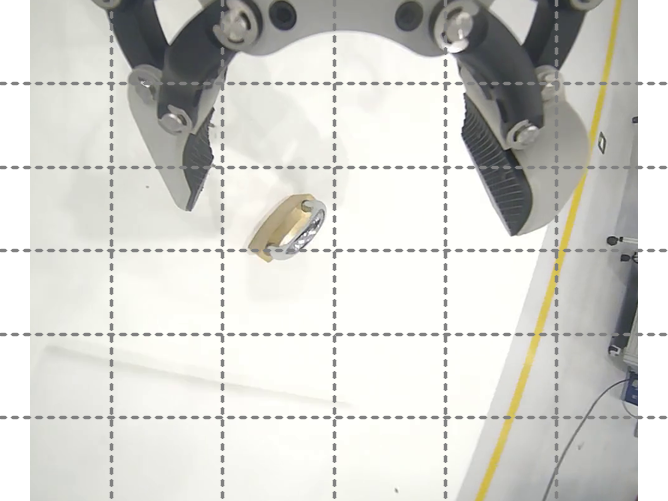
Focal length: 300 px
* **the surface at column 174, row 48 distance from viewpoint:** 6 cm.
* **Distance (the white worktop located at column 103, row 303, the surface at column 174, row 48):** 15 cm.
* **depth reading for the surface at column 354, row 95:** 21 cm.
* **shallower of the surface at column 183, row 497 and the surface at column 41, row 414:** The surface at column 41, row 414.
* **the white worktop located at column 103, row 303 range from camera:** 16 cm.
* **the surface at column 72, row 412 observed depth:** 16 cm.
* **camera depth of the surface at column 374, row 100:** 21 cm.
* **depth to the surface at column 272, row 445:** 21 cm.
